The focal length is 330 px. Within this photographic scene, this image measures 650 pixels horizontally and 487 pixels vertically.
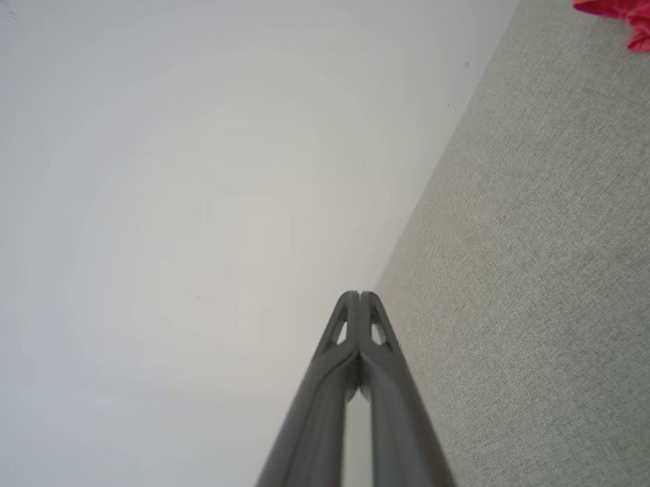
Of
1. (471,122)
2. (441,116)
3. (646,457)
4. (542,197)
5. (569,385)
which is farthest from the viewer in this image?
(441,116)

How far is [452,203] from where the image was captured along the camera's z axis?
31.0 centimetres

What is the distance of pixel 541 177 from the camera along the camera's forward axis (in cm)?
20.1

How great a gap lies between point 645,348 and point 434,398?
0.166 metres

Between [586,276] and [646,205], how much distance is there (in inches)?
1.66

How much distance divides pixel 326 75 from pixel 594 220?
428 millimetres

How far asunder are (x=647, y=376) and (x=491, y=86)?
0.274 meters

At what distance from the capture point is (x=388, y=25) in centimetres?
48.5

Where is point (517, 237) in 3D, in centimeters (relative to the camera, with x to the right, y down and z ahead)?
(12.7, -0.4, 21.0)

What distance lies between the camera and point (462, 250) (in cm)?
27.1

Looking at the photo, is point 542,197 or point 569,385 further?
point 542,197

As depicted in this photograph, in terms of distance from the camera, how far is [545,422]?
16.1 centimetres

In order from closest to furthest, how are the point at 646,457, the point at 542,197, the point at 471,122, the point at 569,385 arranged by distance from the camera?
the point at 646,457 → the point at 569,385 → the point at 542,197 → the point at 471,122

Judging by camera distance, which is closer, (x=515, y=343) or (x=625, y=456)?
(x=625, y=456)

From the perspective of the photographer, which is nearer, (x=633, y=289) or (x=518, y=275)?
(x=633, y=289)

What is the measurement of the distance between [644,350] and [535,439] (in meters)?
0.076

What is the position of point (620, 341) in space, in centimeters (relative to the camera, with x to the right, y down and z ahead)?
(12.9, 4.3, 13.3)

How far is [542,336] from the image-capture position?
0.174 m

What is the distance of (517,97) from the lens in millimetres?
250

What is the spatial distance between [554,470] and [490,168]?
0.206 metres

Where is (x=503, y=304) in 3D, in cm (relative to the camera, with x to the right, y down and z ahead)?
(11.6, 4.0, 20.9)

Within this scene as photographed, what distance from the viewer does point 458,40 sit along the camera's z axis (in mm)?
496

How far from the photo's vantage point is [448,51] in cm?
50.1
